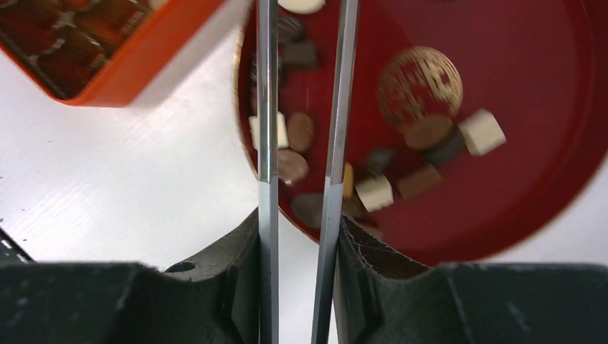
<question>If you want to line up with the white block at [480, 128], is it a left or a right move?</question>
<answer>The white block at [480, 128]? right.</answer>
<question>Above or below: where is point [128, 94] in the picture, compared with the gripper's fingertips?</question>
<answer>Point [128, 94] appears above the gripper's fingertips in the picture.</answer>
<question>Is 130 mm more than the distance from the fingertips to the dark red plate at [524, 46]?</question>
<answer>no</answer>
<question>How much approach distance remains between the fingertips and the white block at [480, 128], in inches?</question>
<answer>That'd be 4.0 in.</answer>
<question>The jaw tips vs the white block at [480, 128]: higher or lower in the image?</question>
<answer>In the image, the jaw tips appear lower than the white block at [480, 128].</answer>
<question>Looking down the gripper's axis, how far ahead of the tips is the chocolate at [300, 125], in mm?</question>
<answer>The chocolate at [300, 125]: 109 mm.</answer>
